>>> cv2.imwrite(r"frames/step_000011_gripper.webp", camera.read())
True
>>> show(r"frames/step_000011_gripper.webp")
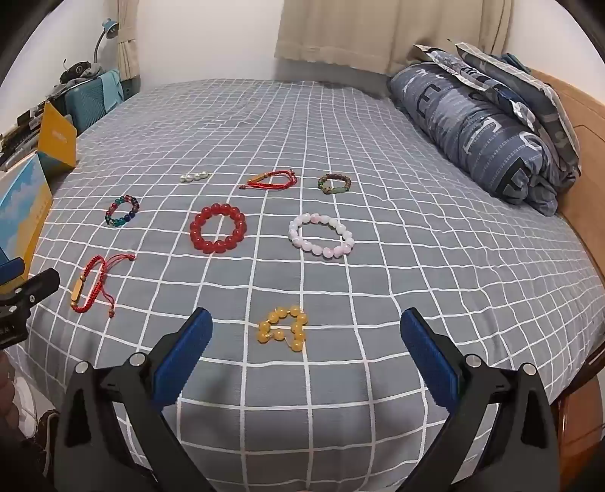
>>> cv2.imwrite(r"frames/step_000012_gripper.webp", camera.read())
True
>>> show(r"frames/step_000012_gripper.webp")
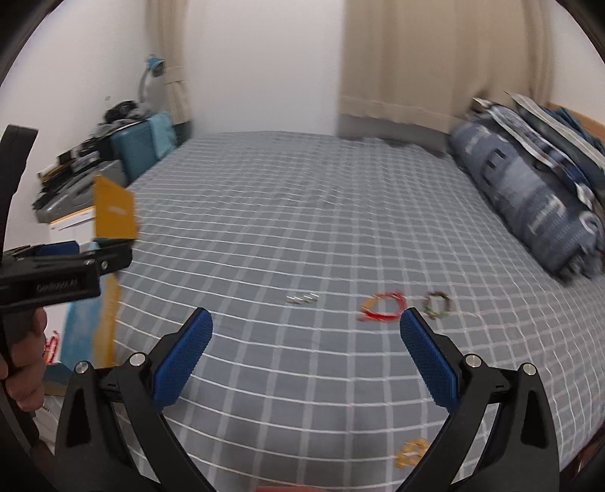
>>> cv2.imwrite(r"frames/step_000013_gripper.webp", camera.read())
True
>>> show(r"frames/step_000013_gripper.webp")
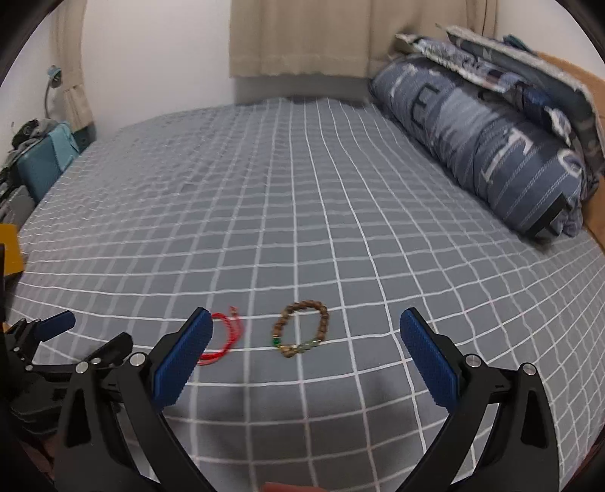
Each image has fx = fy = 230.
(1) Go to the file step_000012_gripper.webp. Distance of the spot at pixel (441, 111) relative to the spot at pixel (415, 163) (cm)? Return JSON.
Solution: {"result_cm": 28.8}
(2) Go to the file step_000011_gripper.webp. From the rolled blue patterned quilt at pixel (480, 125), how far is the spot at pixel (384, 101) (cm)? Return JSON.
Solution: {"result_cm": 61.5}
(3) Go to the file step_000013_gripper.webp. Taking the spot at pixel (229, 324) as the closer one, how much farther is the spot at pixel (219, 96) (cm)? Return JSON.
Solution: {"result_cm": 57.7}
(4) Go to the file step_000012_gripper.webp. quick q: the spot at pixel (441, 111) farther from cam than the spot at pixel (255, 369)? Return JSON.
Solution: {"result": true}
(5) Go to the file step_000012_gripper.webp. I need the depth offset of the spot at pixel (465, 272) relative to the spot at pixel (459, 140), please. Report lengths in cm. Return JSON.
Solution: {"result_cm": -41.7}
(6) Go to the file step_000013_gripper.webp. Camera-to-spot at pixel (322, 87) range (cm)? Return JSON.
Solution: {"result_cm": 82.6}
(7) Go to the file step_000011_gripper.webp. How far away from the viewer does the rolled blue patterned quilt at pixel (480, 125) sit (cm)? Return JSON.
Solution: {"result_cm": 45.0}
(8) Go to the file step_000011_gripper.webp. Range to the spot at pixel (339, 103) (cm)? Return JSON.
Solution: {"result_cm": 83.1}
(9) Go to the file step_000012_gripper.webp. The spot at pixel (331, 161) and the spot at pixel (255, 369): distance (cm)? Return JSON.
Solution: {"result_cm": 82.2}
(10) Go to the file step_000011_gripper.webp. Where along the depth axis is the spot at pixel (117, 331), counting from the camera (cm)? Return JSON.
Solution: {"result_cm": 15.3}
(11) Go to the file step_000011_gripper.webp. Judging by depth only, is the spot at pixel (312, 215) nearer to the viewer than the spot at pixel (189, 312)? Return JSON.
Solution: {"result": false}
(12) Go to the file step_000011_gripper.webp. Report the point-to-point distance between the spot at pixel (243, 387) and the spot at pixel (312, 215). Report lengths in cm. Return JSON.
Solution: {"result_cm": 21.1}
